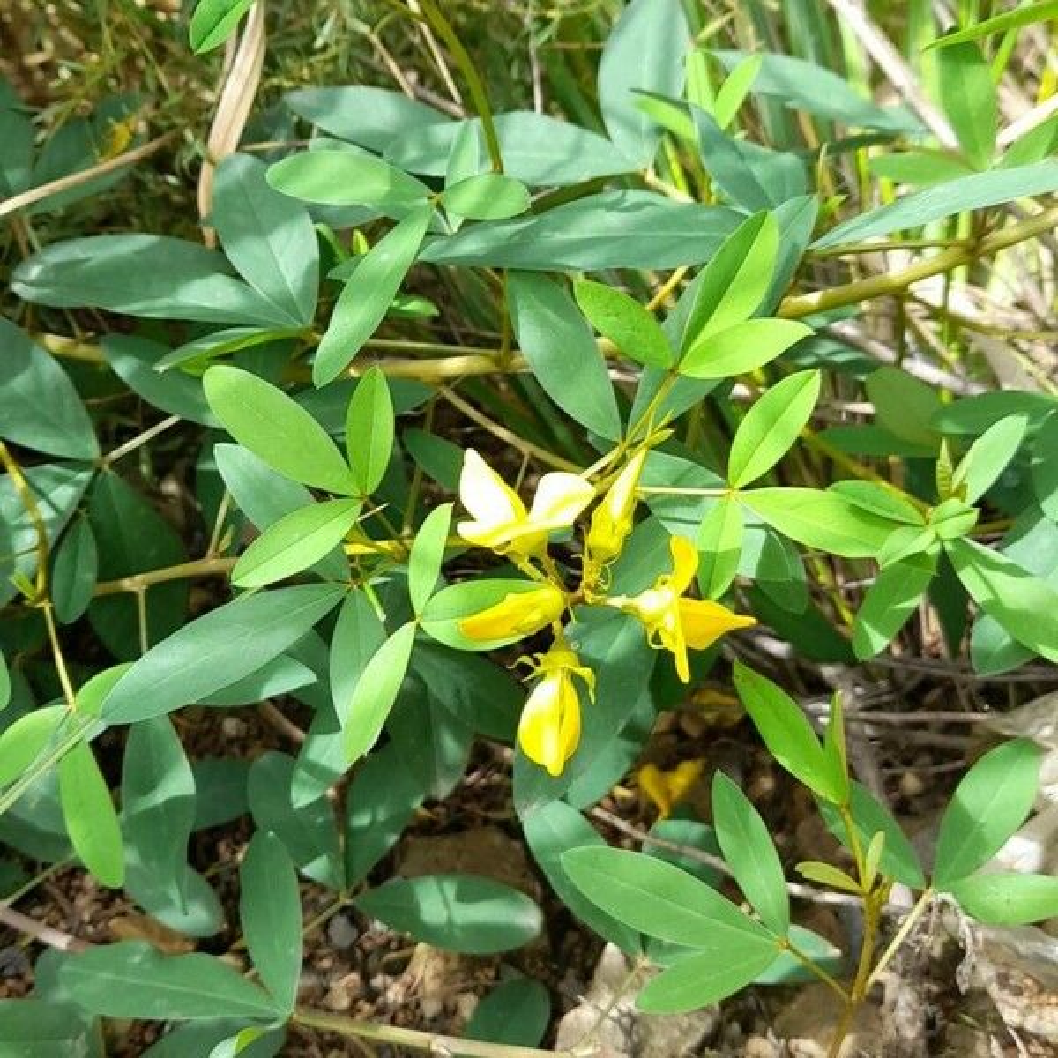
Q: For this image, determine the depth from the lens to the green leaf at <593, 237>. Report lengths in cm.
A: It's roughly 44.8 centimeters from the lens.
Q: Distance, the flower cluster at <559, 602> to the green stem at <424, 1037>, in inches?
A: Looks like 5.2 inches.
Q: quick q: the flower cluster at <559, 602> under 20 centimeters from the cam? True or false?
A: False
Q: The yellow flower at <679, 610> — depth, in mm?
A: Approximately 390 millimeters.
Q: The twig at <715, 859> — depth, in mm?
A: Maybe 490 millimeters.
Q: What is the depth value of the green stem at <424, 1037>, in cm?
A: It's about 47.1 centimeters away.
